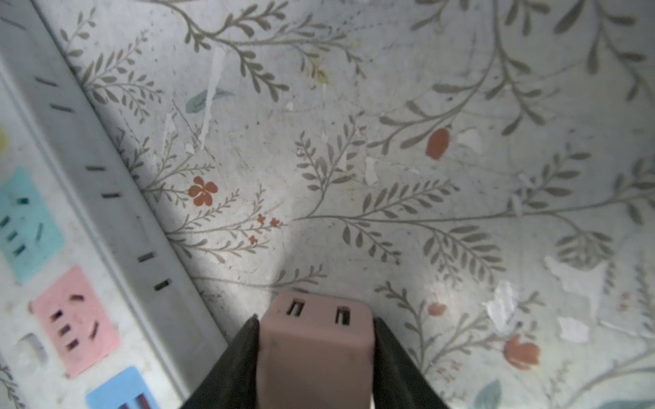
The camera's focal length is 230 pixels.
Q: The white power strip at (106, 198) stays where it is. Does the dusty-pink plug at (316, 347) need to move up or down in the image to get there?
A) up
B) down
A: A
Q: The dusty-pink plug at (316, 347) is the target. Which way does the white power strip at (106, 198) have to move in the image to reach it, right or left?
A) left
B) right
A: B
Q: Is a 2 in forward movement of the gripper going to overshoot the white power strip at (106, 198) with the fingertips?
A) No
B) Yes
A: B
